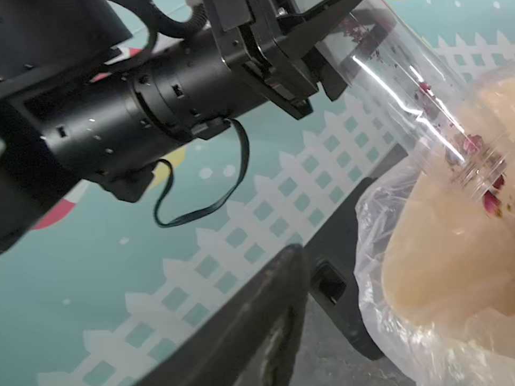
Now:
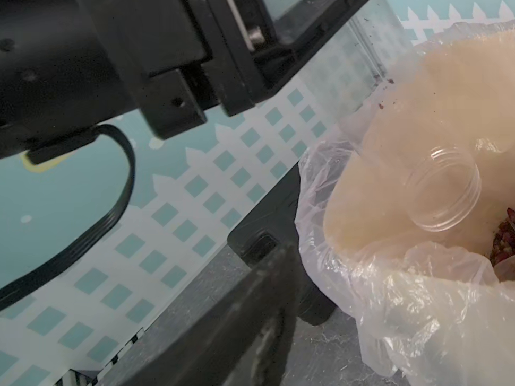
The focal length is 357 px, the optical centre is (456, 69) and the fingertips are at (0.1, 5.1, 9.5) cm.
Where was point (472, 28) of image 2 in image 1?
out of view
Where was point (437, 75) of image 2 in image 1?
[487, 115]
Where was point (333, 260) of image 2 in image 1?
[393, 321]
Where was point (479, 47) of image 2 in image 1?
out of view
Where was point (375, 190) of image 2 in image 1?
[430, 242]
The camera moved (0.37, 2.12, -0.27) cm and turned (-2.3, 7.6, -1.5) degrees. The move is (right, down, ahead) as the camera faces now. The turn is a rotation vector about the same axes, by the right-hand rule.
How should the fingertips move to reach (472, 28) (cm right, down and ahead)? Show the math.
Same point in image 1: out of view, so can't triangulate
Depth ≈ 34.1 cm
Right of the camera ≈ 1.5 cm
Down from the camera ≈ -3.6 cm
Offset = (right, down, depth) − fingertips = (1.5, -3.6, 34.1) − (0.1, 5.1, 9.5) = (1.4, -8.7, 24.6) cm
Between the fingers? no
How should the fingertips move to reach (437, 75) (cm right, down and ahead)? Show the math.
Same point in image 1: (487, 115)
Lens distortion: small, but non-square pixels can throw off triangulation
Depth ≈ 32.8 cm
Right of the camera = (x − centre x) × depth / focal length = (437 − 456) × 32.8 / 357 = -1.7 cm
Down from the camera = (y − centre y) × depth / focal length = (75 − 69) × 32.8 / 357 = 0.6 cm
Offset = (right, down, depth) − fingertips = (-1.7, 0.6, 32.8) − (0.1, 5.1, 9.5) = (-1.8, -4.5, 23.3) cm
Between the fingers? no
